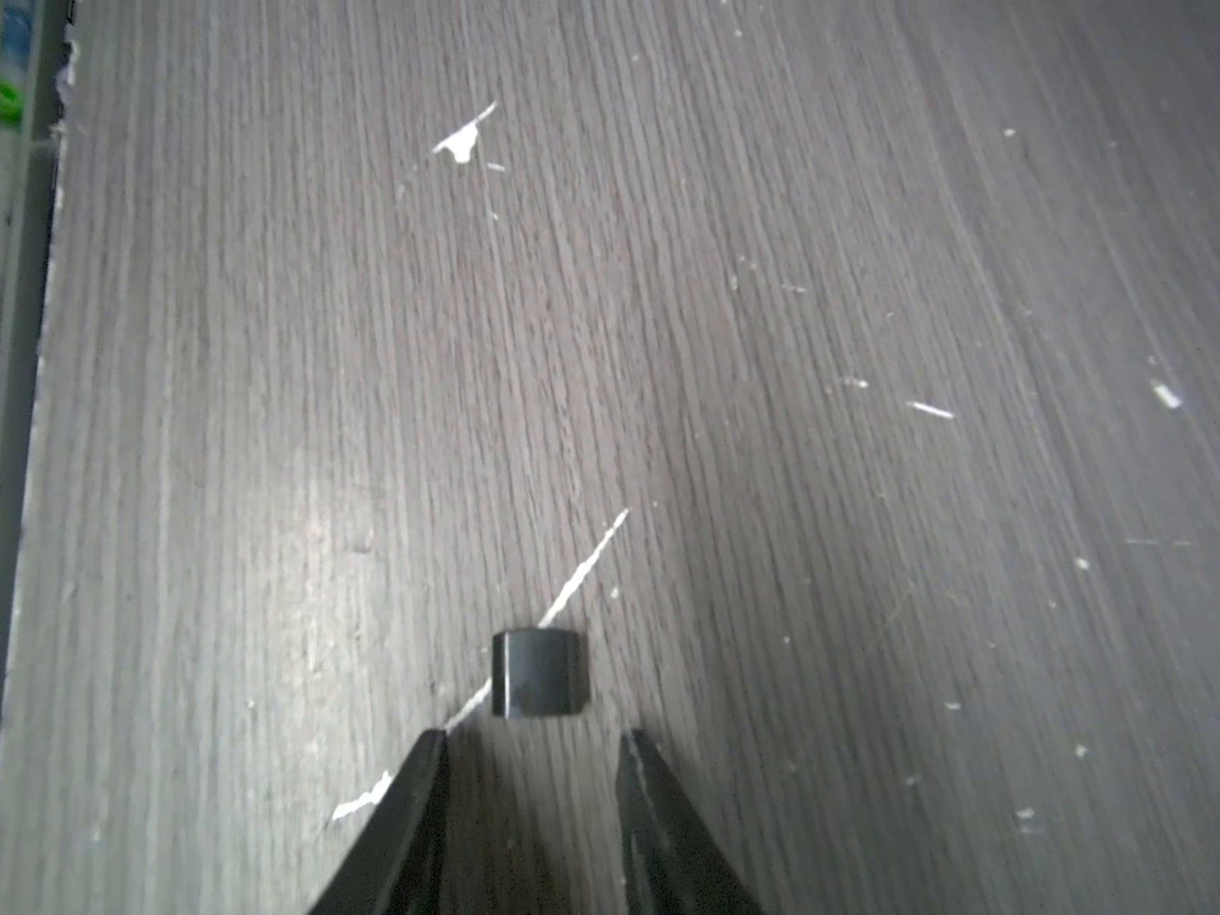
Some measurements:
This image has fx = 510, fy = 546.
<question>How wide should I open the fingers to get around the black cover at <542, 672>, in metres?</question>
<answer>0.019 metres</answer>
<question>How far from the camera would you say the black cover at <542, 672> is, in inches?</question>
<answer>3.8 inches</answer>
